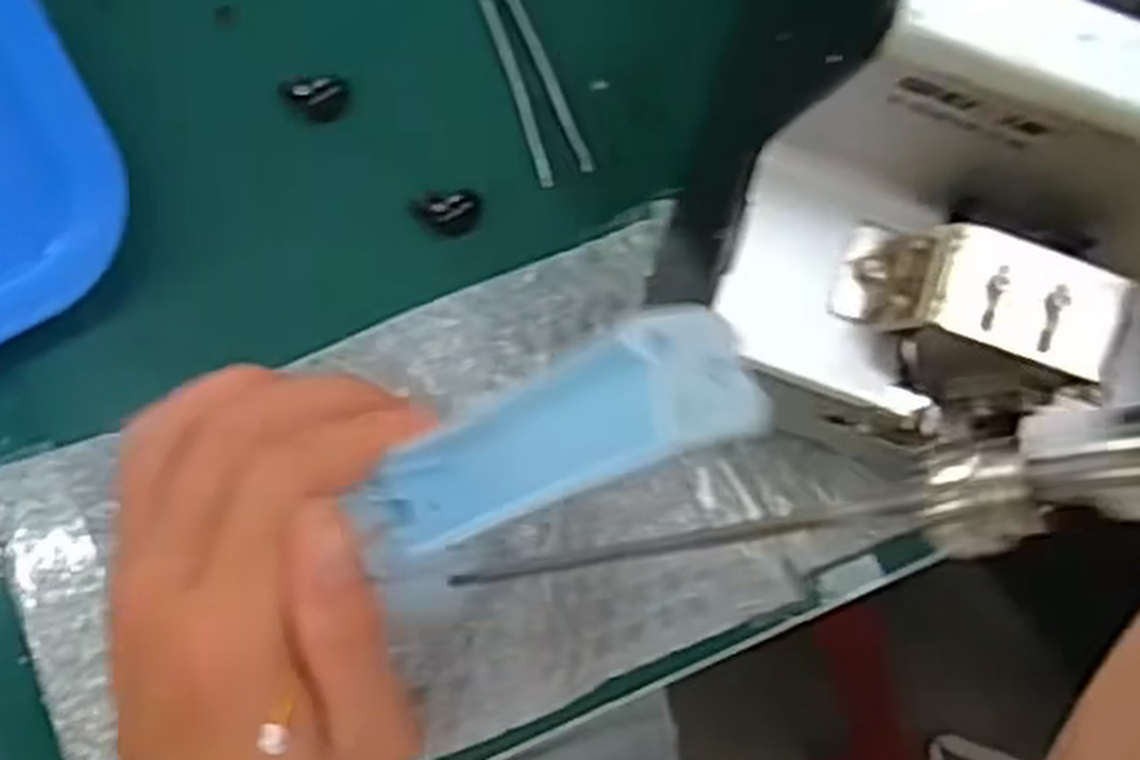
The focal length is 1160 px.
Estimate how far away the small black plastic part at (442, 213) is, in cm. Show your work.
Edge pixels: (410, 212), (483, 206)
Real size ≈ 2.2 cm
Size in the image = sqrt((483 - 410)^2 + (212 - 206)^2) = 73 px
Distance = focal length * real size / size in the image = 1160 * 2.2 / 73 = 35.0 cm
